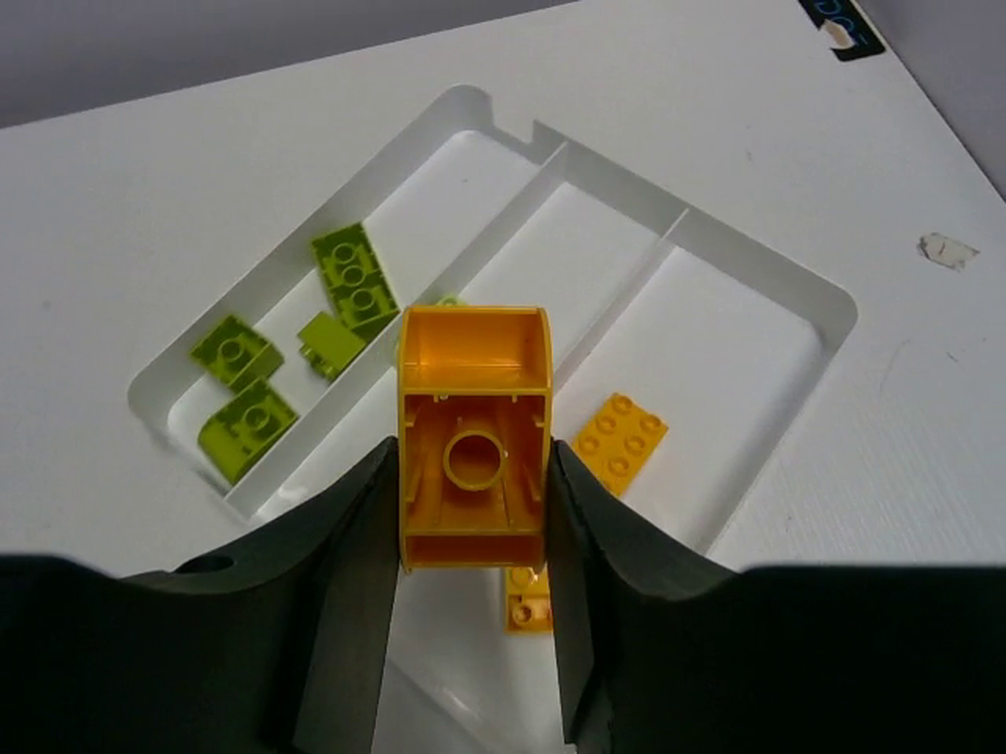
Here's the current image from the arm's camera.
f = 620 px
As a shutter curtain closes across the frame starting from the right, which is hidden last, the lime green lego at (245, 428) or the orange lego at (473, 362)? the lime green lego
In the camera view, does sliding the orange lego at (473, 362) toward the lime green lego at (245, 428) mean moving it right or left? left
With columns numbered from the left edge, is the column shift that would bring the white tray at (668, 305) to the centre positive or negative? negative
